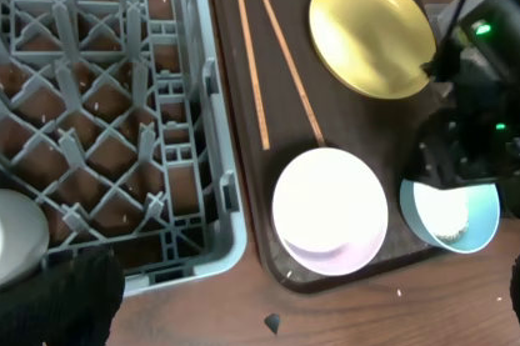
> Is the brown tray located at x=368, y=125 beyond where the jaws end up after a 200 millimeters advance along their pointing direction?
Yep
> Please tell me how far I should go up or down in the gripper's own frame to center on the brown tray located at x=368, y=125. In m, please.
Down 0.141 meters
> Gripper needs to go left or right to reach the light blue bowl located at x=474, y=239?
Right
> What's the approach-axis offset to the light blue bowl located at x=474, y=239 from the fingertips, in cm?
Approx. 28.9 centimeters
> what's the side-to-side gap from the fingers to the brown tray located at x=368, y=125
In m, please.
Right 0.069 meters
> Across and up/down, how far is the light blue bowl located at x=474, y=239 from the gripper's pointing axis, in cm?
Right 18.6 centimeters, then down 24.5 centimeters
